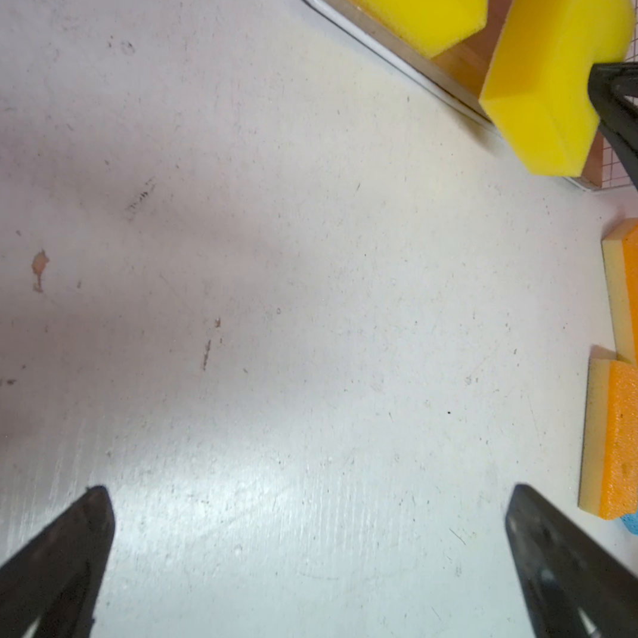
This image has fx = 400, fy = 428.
Measured along the approach axis, the fingertips are short of the bright yellow foam sponge seen at (569, 27) by 15.0 cm.
The Euclidean distance from the gripper fingertips to the orange sponge seen at (629, 246) is 39.1 cm.
Centering the claw on the bright yellow foam sponge seen at (569, 27) means moving it 12.2 cm right and 10.3 cm up.
